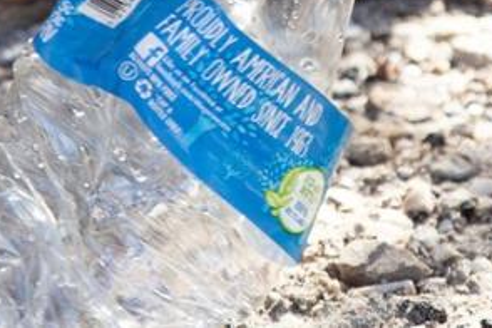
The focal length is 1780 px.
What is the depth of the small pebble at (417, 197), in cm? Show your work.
Opposite edges: (419, 179), (419, 220)
True size ≈ 5.0 cm
Size in pixels = 220 − 179 = 41 px
Depth = focal length × true size ÷ size in pixels = 1780 × 5.0 ÷ 41 = 217.1 cm
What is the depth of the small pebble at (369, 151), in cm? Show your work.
Opposite edges: (346, 152), (393, 149)
True size ≈ 6.0 cm
Size in pixels = √((393 − 346)² + (152 − 149)²) = 47 px
Depth = focal length × true size ÷ size in pixels = 1780 × 6.0 ÷ 47 = 227.2 cm
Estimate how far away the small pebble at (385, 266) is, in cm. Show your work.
Opposite edges: (327, 270), (423, 261)
True size ≈ 10.9 cm
Size in pixels = √((423 − 327)² + (270 − 261)²) = 96 px
Depth = focal length × true size ÷ size in pixels = 1780 × 10.9 ÷ 96 = 202.1 cm
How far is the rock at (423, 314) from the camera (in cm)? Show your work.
Opposite edges: (399, 313), (446, 311)
True size ≈ 5.1 cm
Size in pixels = √((446 − 399)² + (313 − 311)²) = 47 px
Depth = focal length × true size ÷ size in pixels = 1780 × 5.1 ÷ 47 = 193.1 cm
